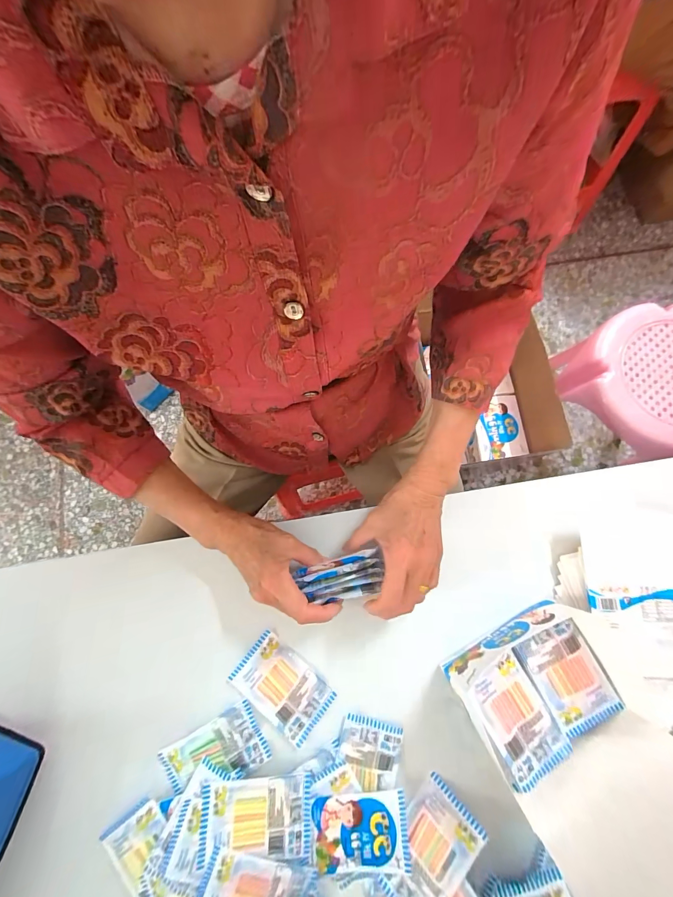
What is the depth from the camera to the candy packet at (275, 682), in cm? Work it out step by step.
Edges: (248, 651), (319, 722)
Real size across the line of sight ~ 10.9 cm
Apparent size = sqrt((319 - 248)**2 + (722 - 651)**2) = 100 px
Focal length ~ 340 px
Depth = focal length * real size / apparent size = 340 * 10.9 / 100 = 37.1 cm
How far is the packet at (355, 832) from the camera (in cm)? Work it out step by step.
Edges: (312, 832), (407, 832)
Real size across the line of sight ~ 9.2 cm
Apparent size = 407 - 312 = 95 px
Depth = focal length * real size / apparent size = 340 * 9.2 / 95 = 32.9 cm
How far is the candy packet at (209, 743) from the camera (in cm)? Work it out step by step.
Edges: (165, 773), (260, 728)
Real size across the line of sight ~ 10.8 cm
Apparent size = sqrt((260 - 165)**2 + (773 - 728)**2) = 105 px
Depth = focal length * real size / apparent size = 340 * 10.8 / 105 = 35.0 cm
